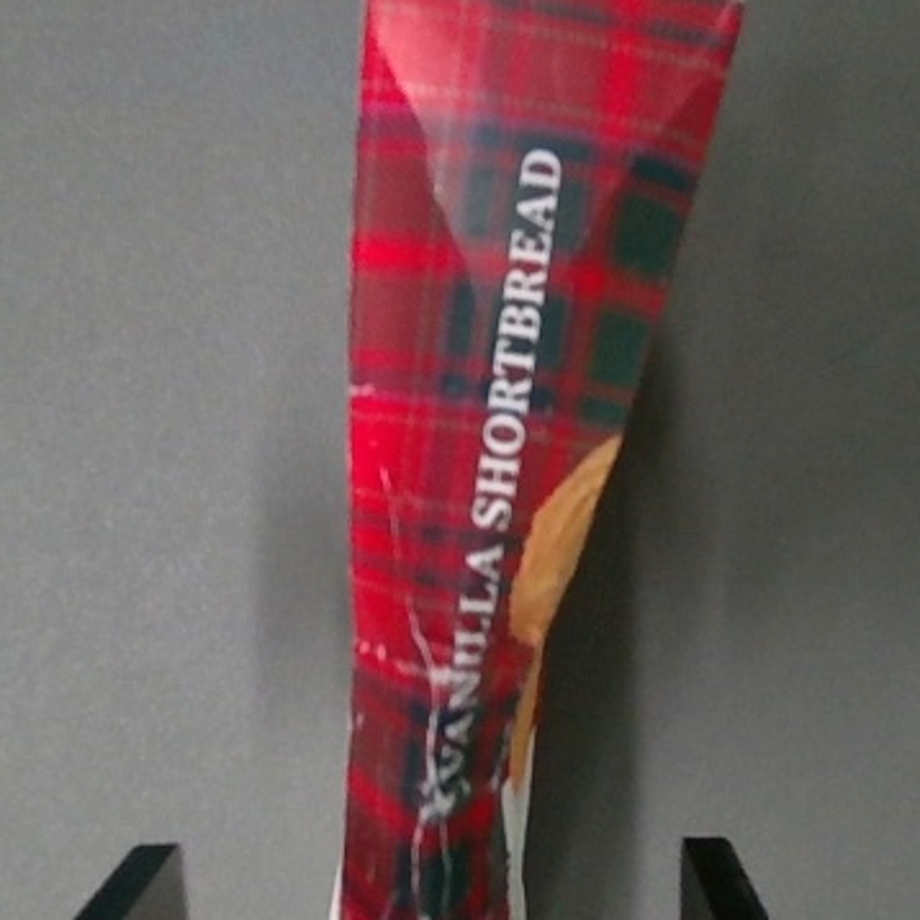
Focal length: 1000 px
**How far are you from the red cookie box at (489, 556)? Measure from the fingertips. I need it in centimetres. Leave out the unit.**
8

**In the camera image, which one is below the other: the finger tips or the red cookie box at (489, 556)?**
the finger tips

